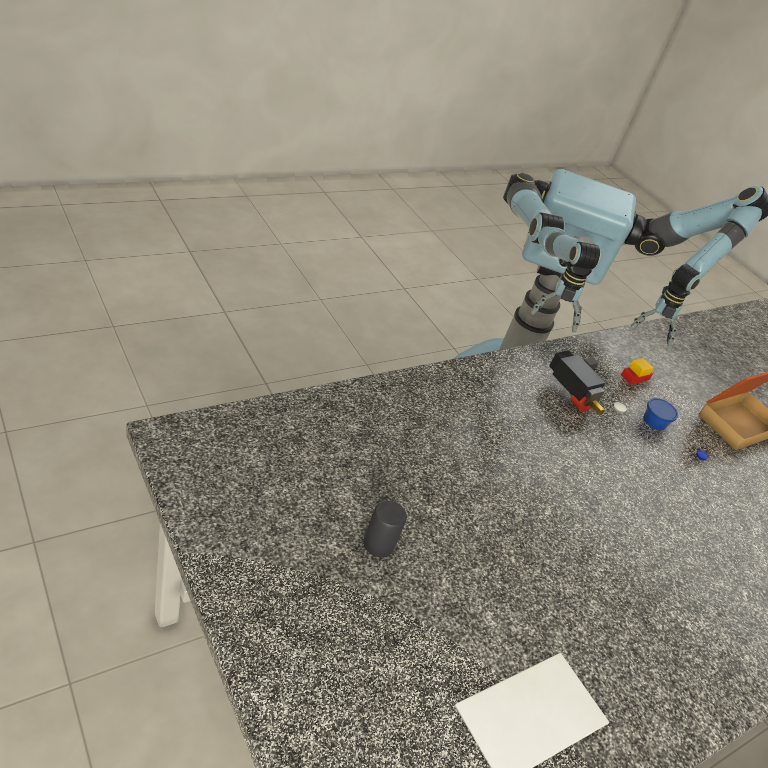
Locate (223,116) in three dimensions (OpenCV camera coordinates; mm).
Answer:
(-886, -1476, 4061)

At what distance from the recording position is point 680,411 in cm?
231.0

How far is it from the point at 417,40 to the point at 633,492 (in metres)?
3.33

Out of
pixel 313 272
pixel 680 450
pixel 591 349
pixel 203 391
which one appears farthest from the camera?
pixel 313 272

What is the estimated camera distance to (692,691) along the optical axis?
1571 millimetres

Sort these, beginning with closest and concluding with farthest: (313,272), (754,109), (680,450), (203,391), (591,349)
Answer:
1. (680,450)
2. (591,349)
3. (203,391)
4. (313,272)
5. (754,109)

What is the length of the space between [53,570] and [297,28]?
302.3 cm

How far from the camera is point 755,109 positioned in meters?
4.87

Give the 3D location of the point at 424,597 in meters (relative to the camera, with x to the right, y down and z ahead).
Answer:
(0.087, 0.460, 1.586)

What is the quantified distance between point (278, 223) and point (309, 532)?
2.79m

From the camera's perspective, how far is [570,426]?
2.13 m

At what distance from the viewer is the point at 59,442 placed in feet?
8.70

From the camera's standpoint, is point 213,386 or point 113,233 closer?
point 213,386

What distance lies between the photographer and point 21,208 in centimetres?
364.2

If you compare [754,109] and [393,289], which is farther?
[754,109]

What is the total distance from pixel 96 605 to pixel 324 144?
124.30 inches

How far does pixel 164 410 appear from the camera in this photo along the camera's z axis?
288.4 cm

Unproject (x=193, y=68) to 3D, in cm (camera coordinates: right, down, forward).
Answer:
(-98.4, -163.0, 380.2)

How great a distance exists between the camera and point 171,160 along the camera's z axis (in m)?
4.09

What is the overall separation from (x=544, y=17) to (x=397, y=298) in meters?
2.25

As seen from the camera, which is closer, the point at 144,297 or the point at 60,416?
the point at 60,416

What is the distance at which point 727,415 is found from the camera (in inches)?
92.40

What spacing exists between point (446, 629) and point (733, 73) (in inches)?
190.45
